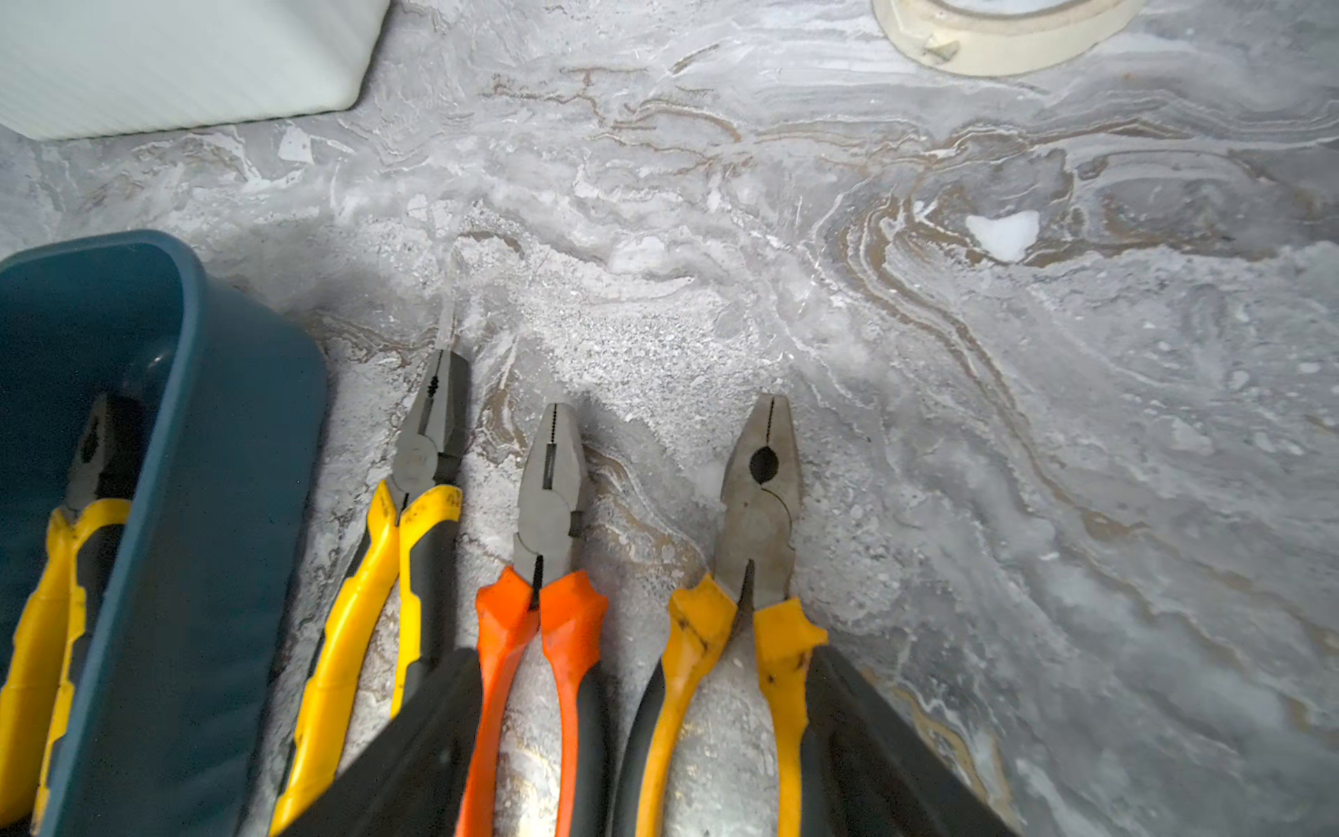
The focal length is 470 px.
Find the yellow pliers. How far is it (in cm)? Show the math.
Position in the image: (406, 547)
Edges: (341, 585), (453, 627)
Span in the image = √((453 - 341)² + (627 - 585)²) = 120 px
Physical span ≈ 4.5 cm
Distance = focal length × physical span / span in the image = 470 × 4.5 / 120 = 17.6 cm
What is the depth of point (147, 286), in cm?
20.4
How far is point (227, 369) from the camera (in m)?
0.167
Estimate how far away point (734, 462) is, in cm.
14.8
